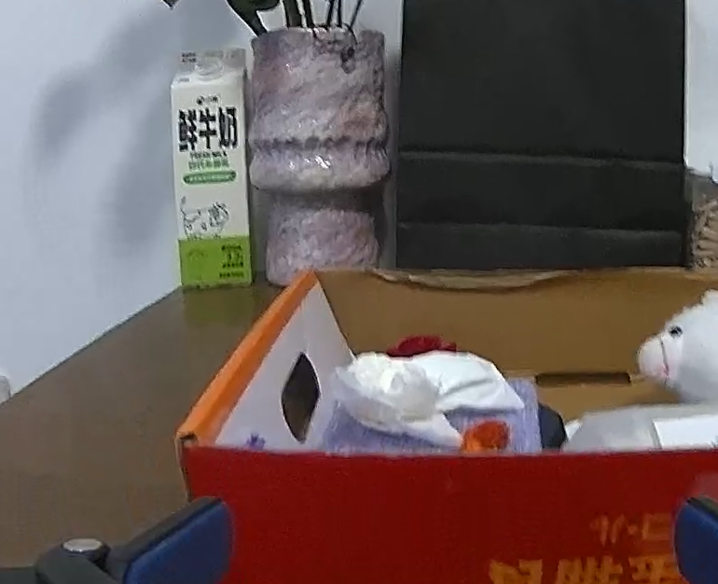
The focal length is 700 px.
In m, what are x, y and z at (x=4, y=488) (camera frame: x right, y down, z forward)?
(-0.181, 0.094, 0.308)

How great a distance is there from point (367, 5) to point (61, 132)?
408 millimetres

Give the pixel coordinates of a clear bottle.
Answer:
[684,429]

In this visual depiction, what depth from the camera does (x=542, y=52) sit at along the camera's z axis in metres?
0.569

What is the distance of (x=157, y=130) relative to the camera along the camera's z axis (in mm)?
773

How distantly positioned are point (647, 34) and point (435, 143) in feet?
0.694

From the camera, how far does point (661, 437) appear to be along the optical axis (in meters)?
0.194

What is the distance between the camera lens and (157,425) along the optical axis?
0.379 metres

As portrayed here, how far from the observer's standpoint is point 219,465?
19.0 cm

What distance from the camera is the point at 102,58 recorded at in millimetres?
767

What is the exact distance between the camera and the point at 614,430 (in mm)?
199

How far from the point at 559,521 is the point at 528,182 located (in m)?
0.451

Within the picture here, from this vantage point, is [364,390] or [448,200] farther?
[448,200]

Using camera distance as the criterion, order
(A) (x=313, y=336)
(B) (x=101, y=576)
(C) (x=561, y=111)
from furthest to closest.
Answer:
(C) (x=561, y=111) > (A) (x=313, y=336) > (B) (x=101, y=576)

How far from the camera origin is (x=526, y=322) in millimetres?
404

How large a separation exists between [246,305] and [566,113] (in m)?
0.328

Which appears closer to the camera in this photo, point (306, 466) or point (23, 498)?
point (306, 466)

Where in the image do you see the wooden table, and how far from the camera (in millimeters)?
[69, 452], 348 millimeters

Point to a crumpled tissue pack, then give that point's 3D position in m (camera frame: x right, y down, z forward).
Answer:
(405,402), at (0.017, 0.041, 0.259)

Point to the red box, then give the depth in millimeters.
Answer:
(554,528), 184 millimeters

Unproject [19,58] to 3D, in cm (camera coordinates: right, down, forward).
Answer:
(-44.5, -30.1, 78.9)
